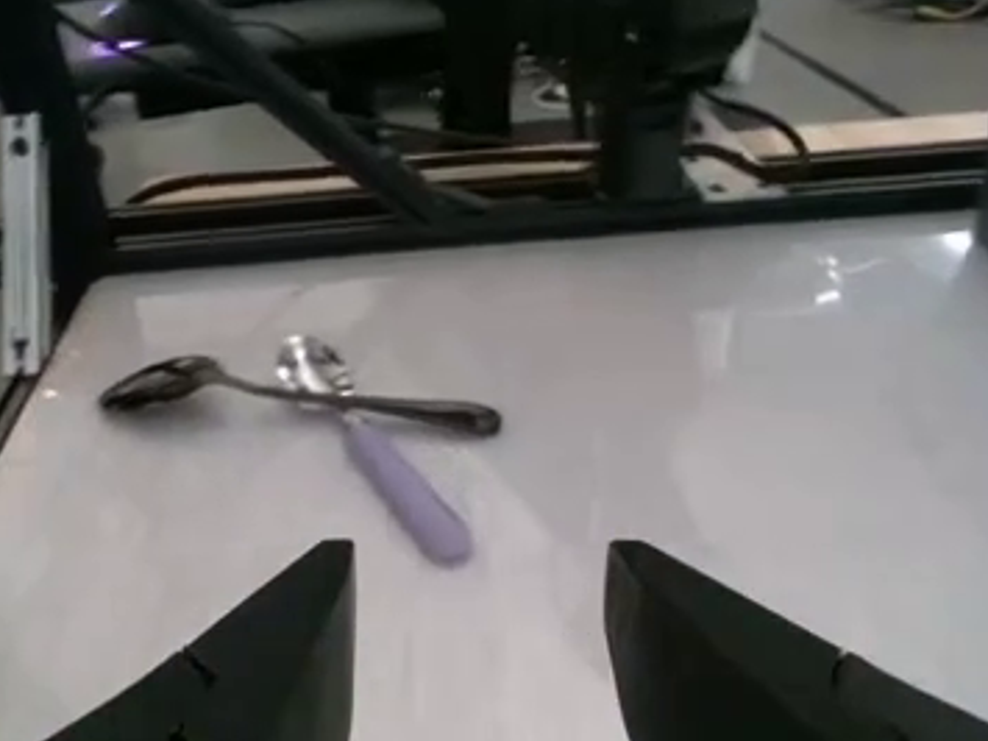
Tapping the silver spoon seen at (x=329, y=374) on its right side as the camera sees it: will that move the silver spoon seen at (x=329, y=374) away from the black spoon seen at (x=151, y=385)?
Answer: no
If air were blown at the black spoon seen at (x=151, y=385) from the outside inward toward the photo's middle, which way would the black spoon seen at (x=151, y=385) be pushed, right or left?
Answer: right
Which side edge of the image, left or right, would the silver spoon seen at (x=329, y=374) reach first if pushed sideways along the shortest route out?
Answer: left
